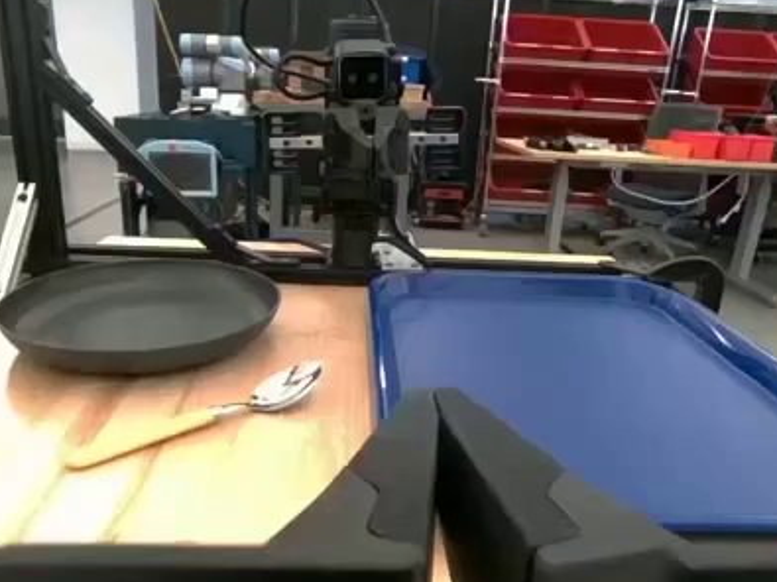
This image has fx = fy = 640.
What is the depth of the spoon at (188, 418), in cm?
43.9
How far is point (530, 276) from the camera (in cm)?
76.6
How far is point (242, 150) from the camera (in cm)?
261.7
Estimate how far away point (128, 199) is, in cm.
281.4
